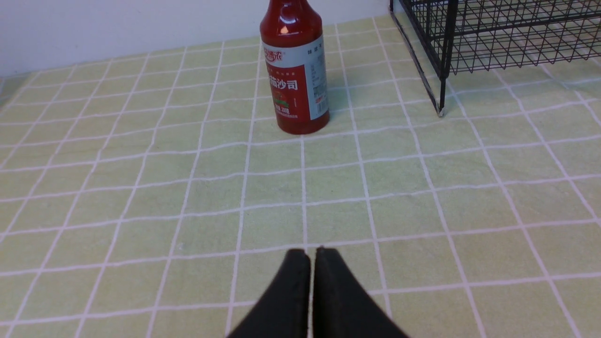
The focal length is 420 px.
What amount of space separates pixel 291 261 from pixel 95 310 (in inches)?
8.80

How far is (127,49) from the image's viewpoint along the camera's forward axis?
0.560 meters

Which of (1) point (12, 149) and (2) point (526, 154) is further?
(1) point (12, 149)

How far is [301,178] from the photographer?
0.344 metres

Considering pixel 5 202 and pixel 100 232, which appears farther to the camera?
pixel 5 202

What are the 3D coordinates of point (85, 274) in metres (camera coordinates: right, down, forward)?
(-0.150, 0.070, 0.296)

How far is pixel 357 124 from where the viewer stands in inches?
15.29

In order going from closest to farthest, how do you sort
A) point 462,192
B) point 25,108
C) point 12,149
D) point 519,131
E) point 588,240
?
point 588,240
point 462,192
point 519,131
point 12,149
point 25,108

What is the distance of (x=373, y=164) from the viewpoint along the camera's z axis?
1.135 ft

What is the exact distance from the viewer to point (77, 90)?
0.507 meters

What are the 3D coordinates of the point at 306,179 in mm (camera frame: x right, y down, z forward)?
(3, 4, 342)

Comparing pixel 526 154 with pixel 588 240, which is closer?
pixel 588 240

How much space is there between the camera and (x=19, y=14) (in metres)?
0.519

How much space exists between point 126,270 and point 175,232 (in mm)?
42

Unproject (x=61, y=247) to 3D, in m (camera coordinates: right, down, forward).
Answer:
(-0.180, 0.054, 0.318)

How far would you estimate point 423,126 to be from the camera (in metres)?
0.374

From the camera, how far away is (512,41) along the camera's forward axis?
0.455 metres

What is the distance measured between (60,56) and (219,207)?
38.7 cm

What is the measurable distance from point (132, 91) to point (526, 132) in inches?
16.03

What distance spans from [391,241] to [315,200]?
67 millimetres

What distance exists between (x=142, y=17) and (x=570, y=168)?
493mm

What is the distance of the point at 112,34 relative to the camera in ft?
1.787

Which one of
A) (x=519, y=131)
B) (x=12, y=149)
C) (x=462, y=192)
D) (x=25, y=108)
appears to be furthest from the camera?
(x=25, y=108)
